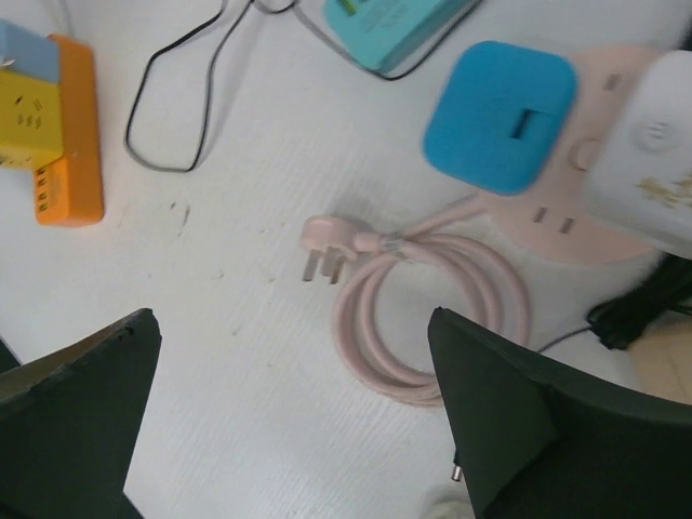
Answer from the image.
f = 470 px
**Is the right half of the image free of the white charger?**
no

**Suppose the white charger gets packed so it sits right over the blue square plug. In the photo, does the white charger move right or left?**
left

**Which thirds line would the blue square plug have to cross the centre of the frame to reach: left or right?**
left

